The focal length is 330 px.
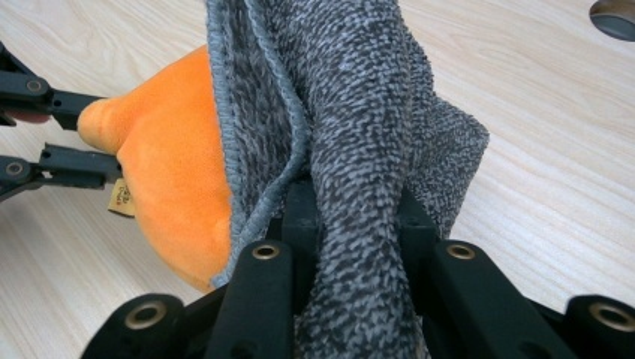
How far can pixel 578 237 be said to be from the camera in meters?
0.188

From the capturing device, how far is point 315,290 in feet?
0.236

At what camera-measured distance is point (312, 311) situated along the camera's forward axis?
0.230 feet

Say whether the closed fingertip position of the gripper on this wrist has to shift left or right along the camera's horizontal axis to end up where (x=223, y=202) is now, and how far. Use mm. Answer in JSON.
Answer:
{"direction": "left", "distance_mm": 42}

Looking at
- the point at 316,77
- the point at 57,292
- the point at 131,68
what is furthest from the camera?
the point at 131,68

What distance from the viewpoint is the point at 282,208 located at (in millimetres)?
91

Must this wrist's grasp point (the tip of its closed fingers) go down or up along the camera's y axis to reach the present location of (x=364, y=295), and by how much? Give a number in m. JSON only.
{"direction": "down", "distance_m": 0.017}

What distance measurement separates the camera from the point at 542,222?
19.4 cm

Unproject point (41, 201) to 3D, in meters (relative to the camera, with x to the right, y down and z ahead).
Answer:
(-0.201, 0.016, 0.236)

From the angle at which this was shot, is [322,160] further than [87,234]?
No

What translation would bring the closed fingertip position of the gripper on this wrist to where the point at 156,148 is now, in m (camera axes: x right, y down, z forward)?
(-0.077, -0.019, 0.025)

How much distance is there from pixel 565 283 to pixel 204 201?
0.194 metres

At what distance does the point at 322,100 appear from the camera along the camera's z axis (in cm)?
8.7

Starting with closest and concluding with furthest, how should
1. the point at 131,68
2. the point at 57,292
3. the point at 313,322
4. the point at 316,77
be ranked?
the point at 313,322 < the point at 316,77 < the point at 57,292 < the point at 131,68

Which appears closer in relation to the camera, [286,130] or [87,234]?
[286,130]

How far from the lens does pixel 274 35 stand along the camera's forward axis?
0.094m

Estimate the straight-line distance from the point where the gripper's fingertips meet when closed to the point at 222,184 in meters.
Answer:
0.043

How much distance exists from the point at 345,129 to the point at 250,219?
36 mm

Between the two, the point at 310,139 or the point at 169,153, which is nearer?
the point at 310,139

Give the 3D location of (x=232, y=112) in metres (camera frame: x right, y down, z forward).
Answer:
(-0.023, -0.019, 0.091)

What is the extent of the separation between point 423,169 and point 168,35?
286 millimetres

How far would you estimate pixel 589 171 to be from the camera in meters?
0.204

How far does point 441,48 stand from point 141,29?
27.2 centimetres

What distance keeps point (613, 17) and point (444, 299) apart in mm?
326

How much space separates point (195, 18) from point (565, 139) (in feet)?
1.046

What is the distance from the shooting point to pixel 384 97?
0.082m

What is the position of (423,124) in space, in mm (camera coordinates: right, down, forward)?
(37, -19, 112)
